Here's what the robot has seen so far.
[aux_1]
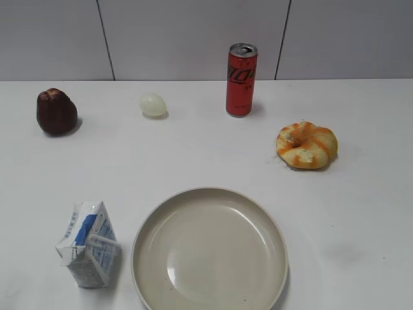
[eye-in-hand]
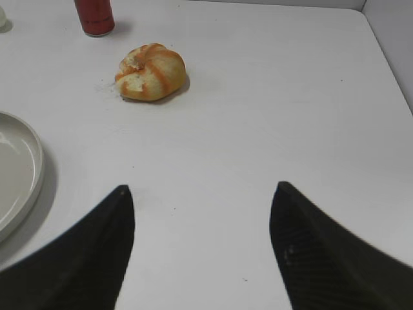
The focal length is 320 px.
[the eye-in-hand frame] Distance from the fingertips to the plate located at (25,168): 33.5 cm.
